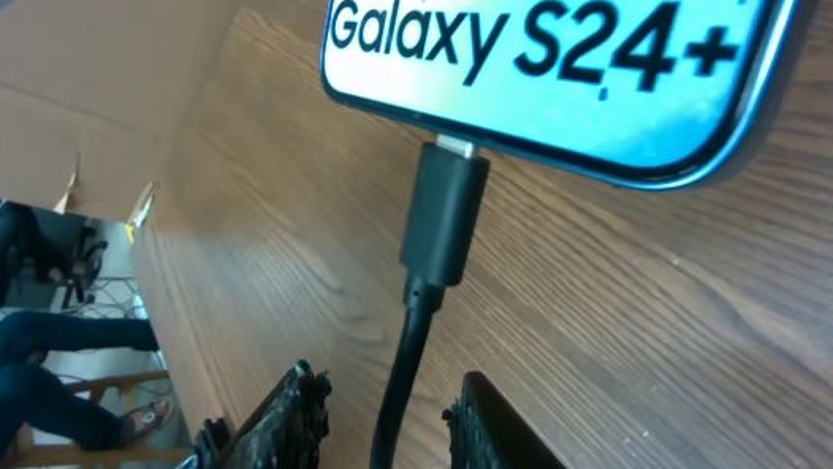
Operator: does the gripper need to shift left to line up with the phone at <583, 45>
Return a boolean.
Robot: false
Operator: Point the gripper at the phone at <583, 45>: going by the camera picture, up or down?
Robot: up
